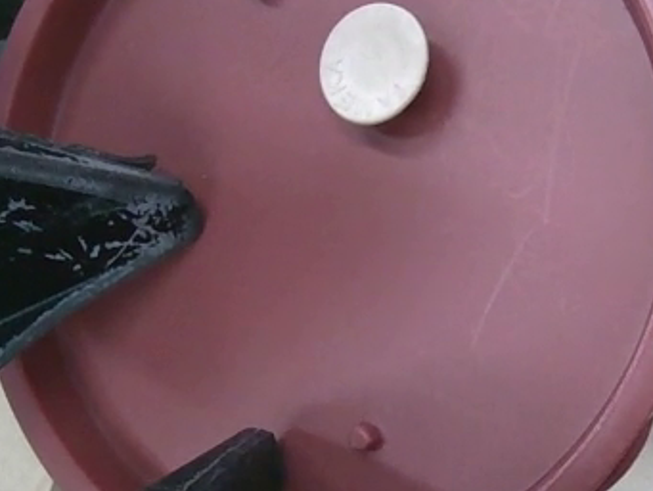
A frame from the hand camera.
> Tell me how far into the scene point (16, 35) sits, measured from the camera.
18.8 centimetres.
> Tell me how far into the scene point (161, 73) sits, measured from the camera.
18.0 centimetres.
> Tell me how far into the scene point (48, 77) sits, measured from the camera.
18.9 centimetres.
> Tell me how far into the scene point (602, 148) sits, measured from the camera.
13.1 centimetres.
